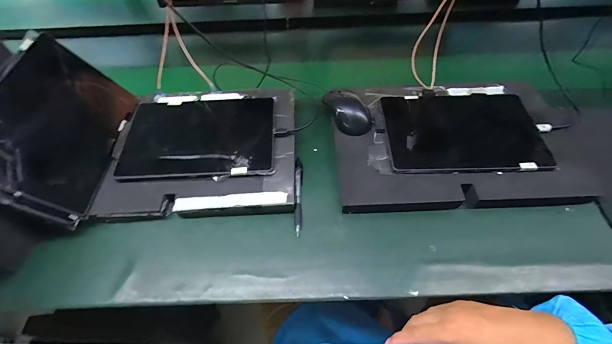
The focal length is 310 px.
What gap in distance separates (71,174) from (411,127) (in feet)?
2.29

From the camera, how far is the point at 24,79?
0.44m

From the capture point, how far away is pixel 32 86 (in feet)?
1.46

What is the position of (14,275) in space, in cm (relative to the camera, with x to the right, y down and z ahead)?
(-41.4, 14.7, 43.6)

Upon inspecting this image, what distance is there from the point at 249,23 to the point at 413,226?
769mm

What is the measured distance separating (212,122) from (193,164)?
0.786 ft

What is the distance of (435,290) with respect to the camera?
416 mm

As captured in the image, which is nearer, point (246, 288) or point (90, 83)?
point (246, 288)

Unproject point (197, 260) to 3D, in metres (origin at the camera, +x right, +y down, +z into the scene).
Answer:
(-0.158, 0.130, 0.447)

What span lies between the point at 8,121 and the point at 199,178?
253 millimetres

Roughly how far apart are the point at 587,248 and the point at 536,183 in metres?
0.11

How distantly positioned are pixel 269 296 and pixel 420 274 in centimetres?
21.1

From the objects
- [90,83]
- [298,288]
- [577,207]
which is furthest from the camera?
[90,83]

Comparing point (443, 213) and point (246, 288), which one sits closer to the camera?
point (246, 288)

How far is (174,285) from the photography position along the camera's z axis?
1.399 ft

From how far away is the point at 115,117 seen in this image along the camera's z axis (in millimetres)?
535

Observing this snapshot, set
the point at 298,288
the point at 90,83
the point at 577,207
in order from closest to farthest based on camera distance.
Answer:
the point at 298,288 < the point at 577,207 < the point at 90,83

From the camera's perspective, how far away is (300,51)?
2.985 ft

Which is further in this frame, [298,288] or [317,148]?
[317,148]

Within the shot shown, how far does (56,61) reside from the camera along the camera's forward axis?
18.88 inches

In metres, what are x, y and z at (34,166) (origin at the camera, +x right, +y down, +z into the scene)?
(-0.373, -0.007, 0.421)

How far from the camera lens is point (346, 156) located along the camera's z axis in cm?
52.6

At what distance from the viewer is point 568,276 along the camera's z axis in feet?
1.38
